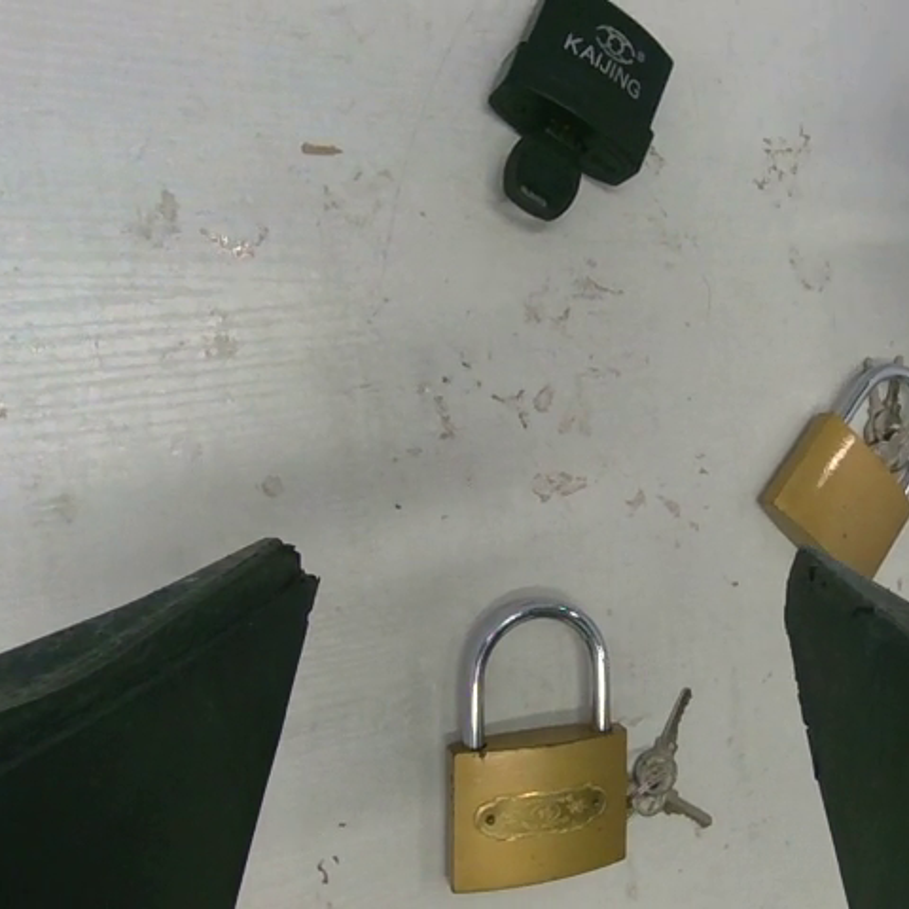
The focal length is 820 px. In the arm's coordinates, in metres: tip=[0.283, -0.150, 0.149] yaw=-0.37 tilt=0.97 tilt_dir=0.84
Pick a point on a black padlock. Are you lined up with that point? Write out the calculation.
Black padlock: pixel (586, 71)
Spot straight below the gripper: (362, 513)
Gap right in the picture ≈ 0.066 m
Gap up in the picture ≈ 0.150 m
Picture right, in the arm's axes = (cos(yaw), sin(yaw)) = (cos(-0.37), sin(-0.37)) = (0.932, -0.362)
Picture up, in the arm's axes = (-sin(yaw), cos(yaw)) = (0.362, 0.932)
Move = gap right × picture right + gap up × picture up = 0.066 × (0.932, -0.362) + 0.150 × (0.362, 0.932) = (0.116, 0.116) m
Target = tip + move = (0.283, -0.150) + (0.116, 0.116) = (0.399, -0.034) m
Distance to move = √(0.116² + 0.116²) = 0.164 m
Lined up (within 0.02 m)? 0.164 ≥ 0.02, so no
